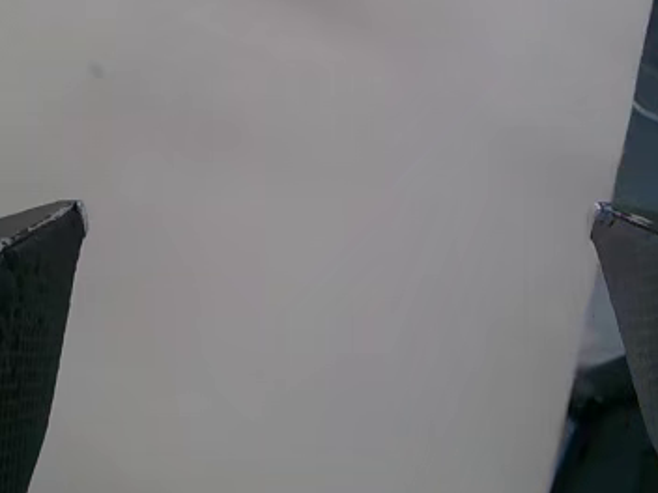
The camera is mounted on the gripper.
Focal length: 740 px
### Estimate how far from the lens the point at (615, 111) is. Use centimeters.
25.7 centimeters

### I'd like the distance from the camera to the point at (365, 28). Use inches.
8.7 inches

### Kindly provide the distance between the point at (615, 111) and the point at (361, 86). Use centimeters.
10.1 centimeters

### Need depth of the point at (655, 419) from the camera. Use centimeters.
9.0 centimeters

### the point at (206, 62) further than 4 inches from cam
yes

